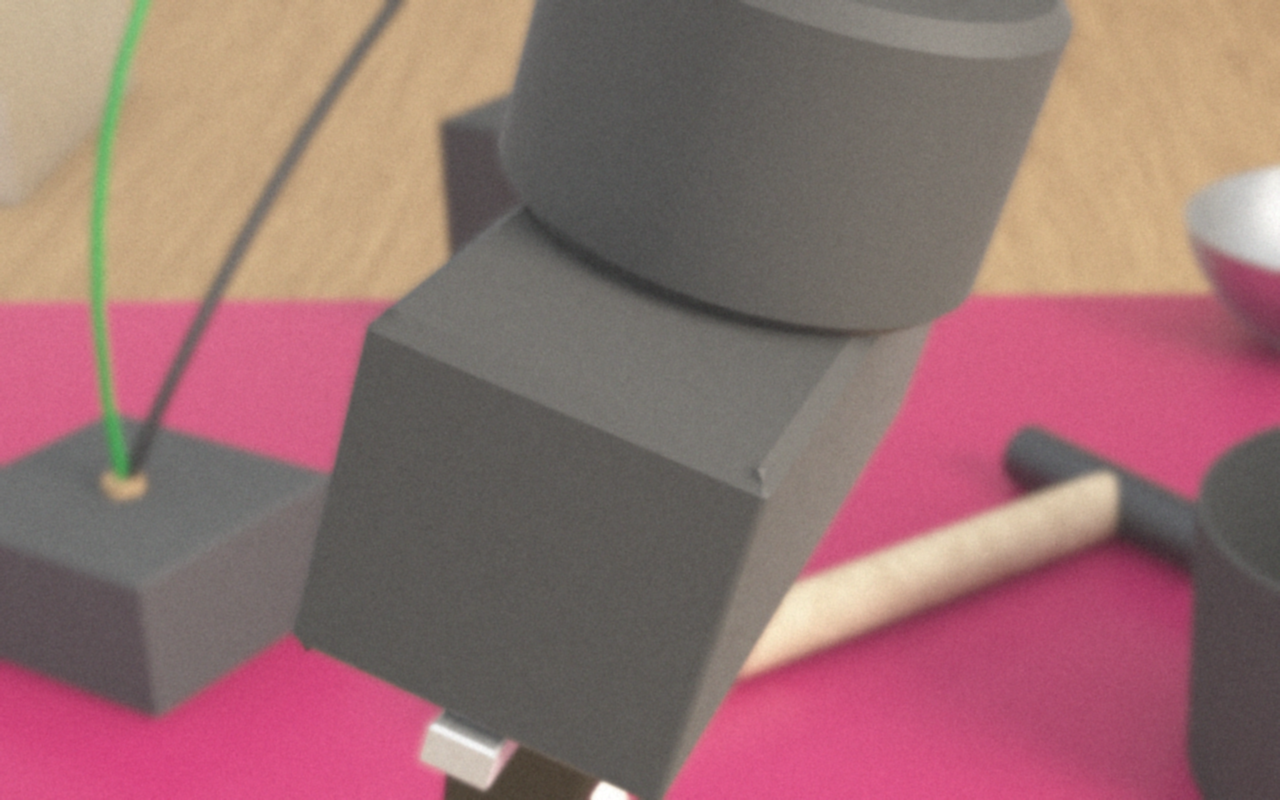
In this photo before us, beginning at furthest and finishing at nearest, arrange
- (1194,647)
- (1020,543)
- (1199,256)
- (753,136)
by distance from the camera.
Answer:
1. (1199,256)
2. (1020,543)
3. (1194,647)
4. (753,136)

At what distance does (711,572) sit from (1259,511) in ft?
1.88

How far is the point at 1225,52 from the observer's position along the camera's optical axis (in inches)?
162.07

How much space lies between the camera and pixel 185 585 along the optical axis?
80.6 centimetres

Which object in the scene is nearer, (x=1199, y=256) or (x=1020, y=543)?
(x=1020, y=543)

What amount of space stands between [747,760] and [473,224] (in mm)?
381

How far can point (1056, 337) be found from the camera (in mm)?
1104

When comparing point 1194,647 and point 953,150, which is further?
point 1194,647

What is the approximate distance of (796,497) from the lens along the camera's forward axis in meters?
0.27

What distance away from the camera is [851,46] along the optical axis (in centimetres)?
25.7

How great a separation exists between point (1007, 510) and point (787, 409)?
2.079ft

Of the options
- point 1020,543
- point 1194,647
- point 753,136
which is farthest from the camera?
point 1020,543

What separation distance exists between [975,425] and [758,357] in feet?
2.48

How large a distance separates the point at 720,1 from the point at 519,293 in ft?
0.14

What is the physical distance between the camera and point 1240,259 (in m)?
1.02

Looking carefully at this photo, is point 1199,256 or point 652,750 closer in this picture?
point 652,750

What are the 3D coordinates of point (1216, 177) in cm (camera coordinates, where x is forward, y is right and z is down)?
(348.0, 88.7, -34.2)

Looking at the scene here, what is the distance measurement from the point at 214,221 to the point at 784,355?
326.8 centimetres

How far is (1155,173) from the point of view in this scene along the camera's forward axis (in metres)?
3.51

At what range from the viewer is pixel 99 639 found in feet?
2.66

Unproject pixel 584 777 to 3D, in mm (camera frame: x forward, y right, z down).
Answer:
(307, -8, 51)

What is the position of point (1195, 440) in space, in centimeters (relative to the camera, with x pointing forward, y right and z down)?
(99.2, 24.3, 1.8)

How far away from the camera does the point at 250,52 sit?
14.311ft
